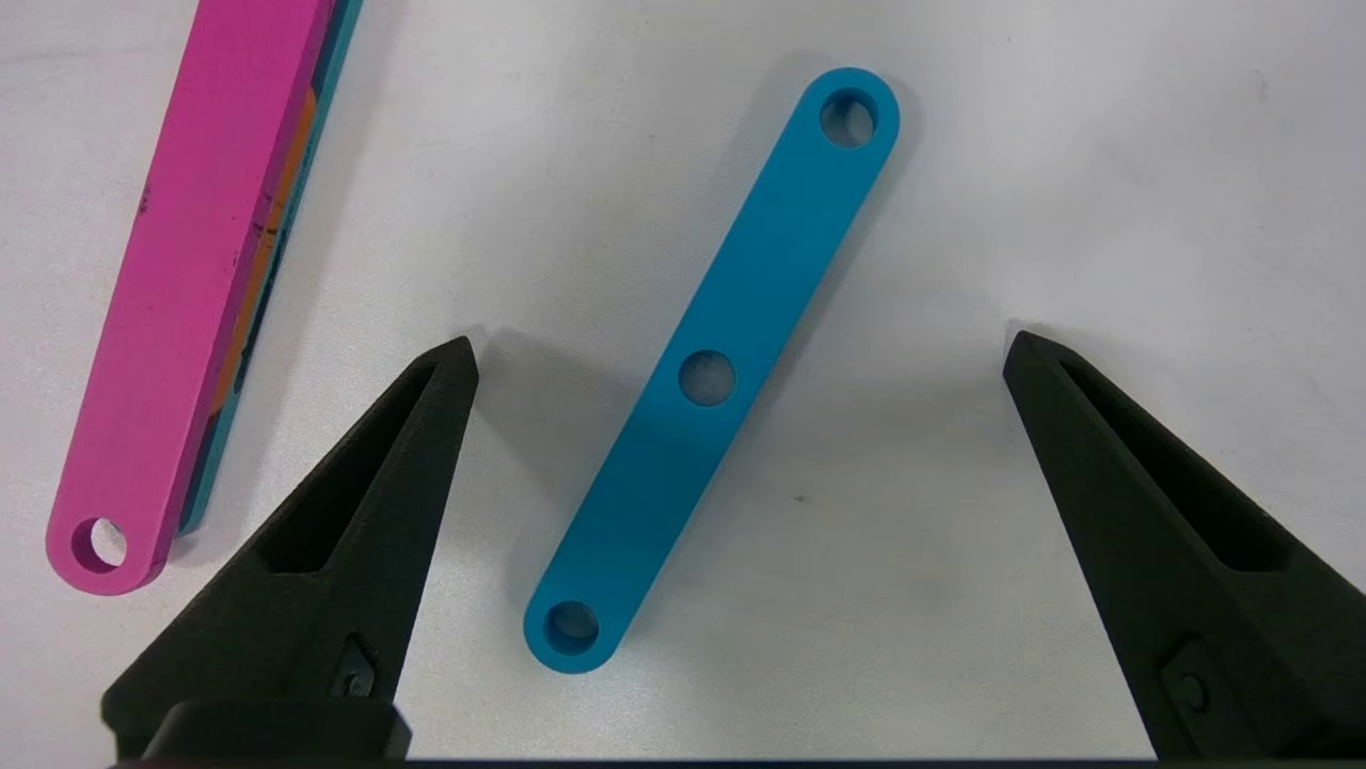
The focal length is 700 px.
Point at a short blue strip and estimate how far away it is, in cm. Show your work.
Location: (709, 374)
Opposite edges: (550, 667), (872, 75)
Apparent size = sqrt((872 - 550)**2 + (667 - 75)**2) = 674 px
Actual size ~ 11.8 cm
Distance from the camera = focal length * actual size / apparent size = 700 * 11.8 / 674 = 12.3 cm
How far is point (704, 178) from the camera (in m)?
0.130
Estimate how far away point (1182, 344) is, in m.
0.130
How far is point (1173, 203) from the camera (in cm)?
12.9
